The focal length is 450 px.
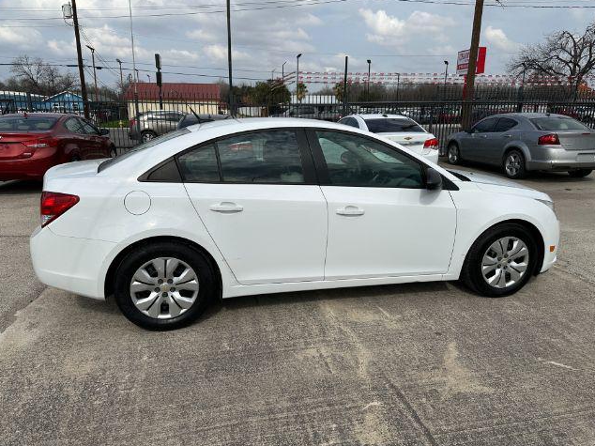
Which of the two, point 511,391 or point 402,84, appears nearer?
point 511,391

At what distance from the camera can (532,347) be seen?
10.4 feet

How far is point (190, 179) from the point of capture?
3.26m

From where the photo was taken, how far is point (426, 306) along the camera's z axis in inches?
151

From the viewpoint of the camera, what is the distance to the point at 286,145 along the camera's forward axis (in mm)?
3495

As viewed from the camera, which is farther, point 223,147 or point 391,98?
point 391,98

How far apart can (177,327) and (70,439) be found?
1.16 meters

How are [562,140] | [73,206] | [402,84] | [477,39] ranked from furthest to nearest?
[402,84]
[477,39]
[562,140]
[73,206]

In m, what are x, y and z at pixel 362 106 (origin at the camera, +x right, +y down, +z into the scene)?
(2.24, -4.01, 15.59)

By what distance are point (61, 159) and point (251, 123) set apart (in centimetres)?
613

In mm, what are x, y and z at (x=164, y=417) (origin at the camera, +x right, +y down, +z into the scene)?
(-722, 1057, 2466)

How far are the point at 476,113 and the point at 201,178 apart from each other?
15.2 metres

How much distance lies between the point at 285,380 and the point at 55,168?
2.65 metres

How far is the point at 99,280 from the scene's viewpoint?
3182 mm

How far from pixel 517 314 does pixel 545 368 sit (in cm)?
81

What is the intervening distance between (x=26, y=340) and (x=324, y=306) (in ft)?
7.37

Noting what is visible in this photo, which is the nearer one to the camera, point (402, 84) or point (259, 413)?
point (259, 413)

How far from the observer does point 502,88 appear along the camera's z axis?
18.7 meters

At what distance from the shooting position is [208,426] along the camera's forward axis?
240 cm

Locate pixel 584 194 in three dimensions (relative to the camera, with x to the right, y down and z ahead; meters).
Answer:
(5.67, -0.56, 8.97)

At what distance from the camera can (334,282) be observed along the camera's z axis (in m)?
3.59

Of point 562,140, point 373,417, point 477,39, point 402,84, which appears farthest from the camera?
point 402,84

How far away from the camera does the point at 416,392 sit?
8.86 ft
